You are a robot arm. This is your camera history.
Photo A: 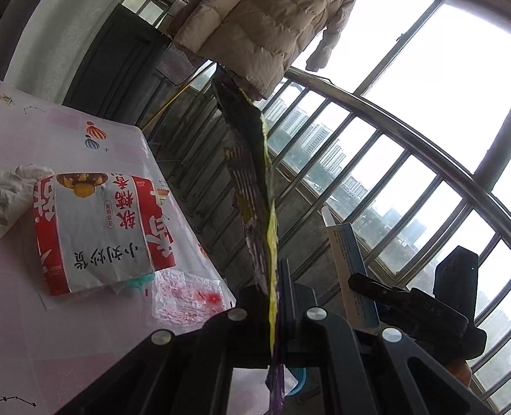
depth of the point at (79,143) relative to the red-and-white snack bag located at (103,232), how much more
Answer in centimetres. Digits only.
17
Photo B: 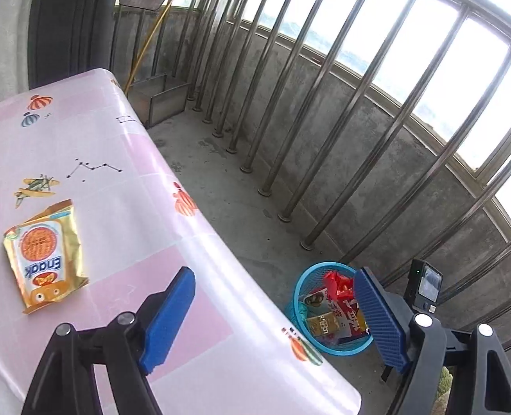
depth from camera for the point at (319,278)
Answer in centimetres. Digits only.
60
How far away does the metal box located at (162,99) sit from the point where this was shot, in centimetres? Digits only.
104
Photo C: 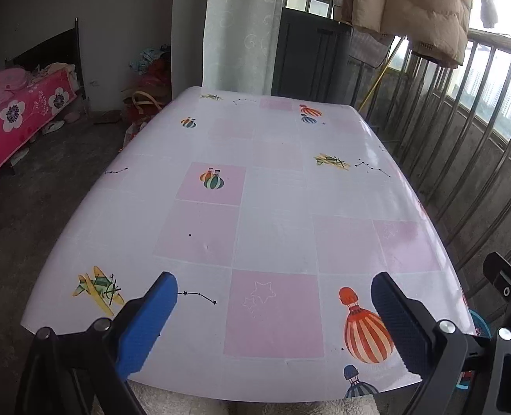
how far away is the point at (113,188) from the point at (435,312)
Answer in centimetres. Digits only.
47
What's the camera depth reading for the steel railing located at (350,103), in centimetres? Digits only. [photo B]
59
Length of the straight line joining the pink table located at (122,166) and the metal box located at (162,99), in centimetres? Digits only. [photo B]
97
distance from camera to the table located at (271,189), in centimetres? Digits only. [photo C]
35
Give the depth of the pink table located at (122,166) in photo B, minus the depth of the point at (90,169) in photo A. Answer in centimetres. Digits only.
-11
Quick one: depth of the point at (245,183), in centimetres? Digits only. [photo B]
100
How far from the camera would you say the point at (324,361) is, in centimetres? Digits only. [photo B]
19
